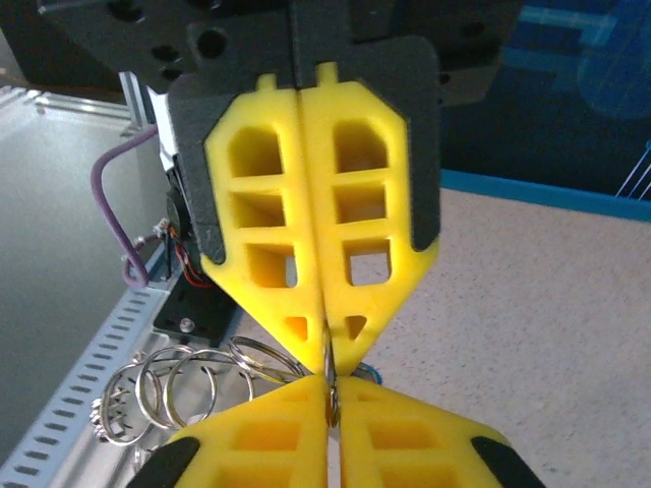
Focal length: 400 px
Between point x=161, y=249 and point x=323, y=52, what's closest to the camera?
=> point x=323, y=52
How far away does point x=64, y=425 sit from the point where this was shot in cm? Roughly is fine.
=> 32 centimetres
Tell me how far into the scene point x=105, y=265 sits, measured from the camera. [cm] Roughly is fine.
=> 45 centimetres
Give me the range from the camera to point x=200, y=248. [cm] Roughly is fine.
=> 9 centimetres
Kindly provide the distance between point x=478, y=169 and point x=64, y=425. [cm] Roughly is fine.
=> 65 centimetres
What is the Euclidean distance between point x=452, y=23 and point x=161, y=249 in cm? Roughly is fine.
=> 45 centimetres
the depth at point x=452, y=23 in cm? Roughly is fine.
=> 9 centimetres
So how far away from us is point x=478, y=169 in this picture in cm? Roughly is fine.
=> 67 centimetres
